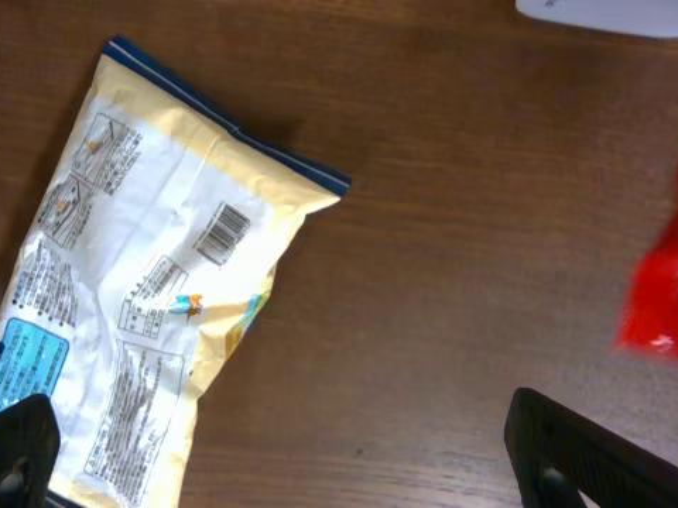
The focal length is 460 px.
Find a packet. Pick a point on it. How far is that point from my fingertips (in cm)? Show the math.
Where the fingertips would meet: pixel (281, 417), depth: about 9.5 cm
Packet: pixel (178, 202), depth: about 20.6 cm
Forward = object depth - fingertip depth = 20.6 - 9.5 = 11.1 cm
Right of the fingertips: about -4.7 cm
Down from the fingertips: about -5.7 cm
Distance = sqrt(forward^2 + right^2 + down^2) = sqrt(11.1^2 + (-4.7)^2 + (-5.7)^2) = 13.3 cm
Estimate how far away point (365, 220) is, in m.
0.239
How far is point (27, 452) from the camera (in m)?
0.084
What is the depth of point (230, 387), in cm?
26.1
